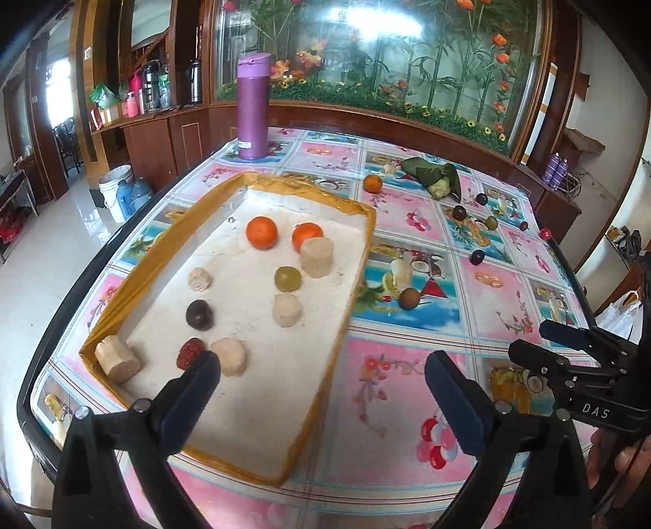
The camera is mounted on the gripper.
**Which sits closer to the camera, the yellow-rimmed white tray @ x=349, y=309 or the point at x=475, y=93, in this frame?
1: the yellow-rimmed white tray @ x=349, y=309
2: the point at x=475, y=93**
1: the yellow-rimmed white tray @ x=349, y=309

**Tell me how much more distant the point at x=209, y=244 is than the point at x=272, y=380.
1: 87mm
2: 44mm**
1: 87mm

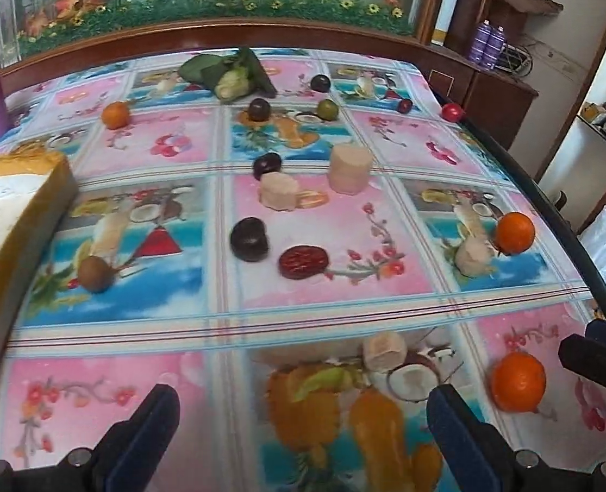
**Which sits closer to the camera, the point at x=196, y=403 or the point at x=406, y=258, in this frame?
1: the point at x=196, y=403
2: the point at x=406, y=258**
1: the point at x=196, y=403

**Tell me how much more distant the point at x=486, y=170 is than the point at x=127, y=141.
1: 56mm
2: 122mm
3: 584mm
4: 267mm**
1: 56mm

